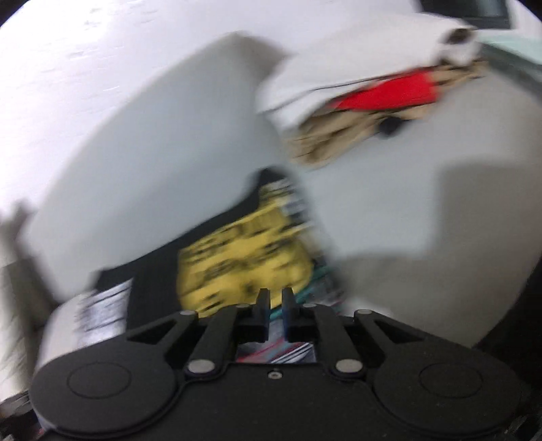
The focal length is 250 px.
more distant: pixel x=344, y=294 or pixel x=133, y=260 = pixel x=133, y=260
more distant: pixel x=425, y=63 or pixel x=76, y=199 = pixel x=76, y=199
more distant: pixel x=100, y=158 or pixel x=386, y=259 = pixel x=100, y=158
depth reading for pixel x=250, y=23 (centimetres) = 32.9
